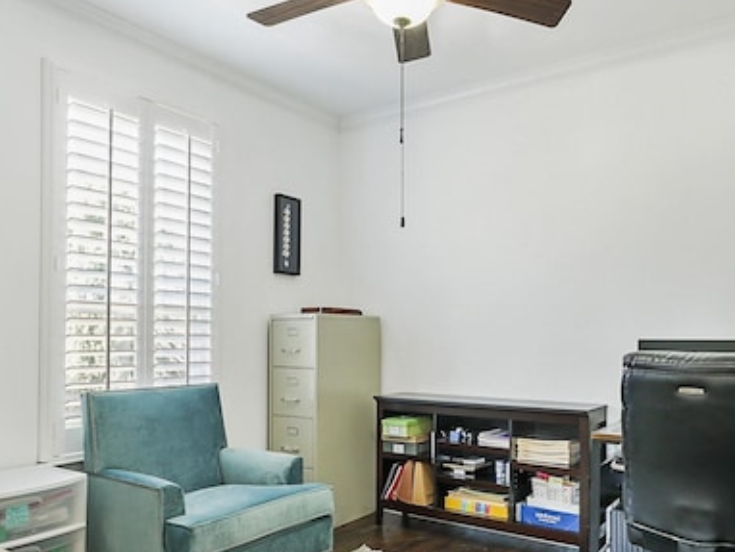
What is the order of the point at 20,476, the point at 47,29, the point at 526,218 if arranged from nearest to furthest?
the point at 20,476
the point at 47,29
the point at 526,218

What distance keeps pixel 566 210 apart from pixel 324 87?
1.77 m

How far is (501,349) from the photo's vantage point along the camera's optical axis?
3.90 m

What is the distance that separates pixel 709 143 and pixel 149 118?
3.00 metres

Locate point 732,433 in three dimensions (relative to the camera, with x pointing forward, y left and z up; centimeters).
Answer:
(202, -125, -54)

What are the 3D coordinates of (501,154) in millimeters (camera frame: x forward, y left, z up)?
(4028, -859, 758)

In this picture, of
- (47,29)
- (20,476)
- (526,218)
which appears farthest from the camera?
(526,218)

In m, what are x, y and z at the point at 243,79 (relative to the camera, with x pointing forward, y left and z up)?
(4.14, 0.75, 1.20)

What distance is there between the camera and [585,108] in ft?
12.2

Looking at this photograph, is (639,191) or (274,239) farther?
(274,239)

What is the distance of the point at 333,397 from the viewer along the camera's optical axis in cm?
397

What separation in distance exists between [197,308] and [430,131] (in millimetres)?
1945

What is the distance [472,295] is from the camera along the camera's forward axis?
13.3 ft

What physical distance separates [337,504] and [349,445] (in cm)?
38

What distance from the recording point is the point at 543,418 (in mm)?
3245

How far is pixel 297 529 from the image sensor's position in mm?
2841

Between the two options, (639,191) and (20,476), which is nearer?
(20,476)

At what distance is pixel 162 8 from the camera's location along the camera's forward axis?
3359mm

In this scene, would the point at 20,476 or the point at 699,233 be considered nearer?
the point at 20,476

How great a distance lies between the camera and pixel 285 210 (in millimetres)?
4335

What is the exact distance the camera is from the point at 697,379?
2092 millimetres

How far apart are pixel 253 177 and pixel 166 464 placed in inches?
75.5

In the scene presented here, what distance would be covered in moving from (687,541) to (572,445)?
1122 millimetres
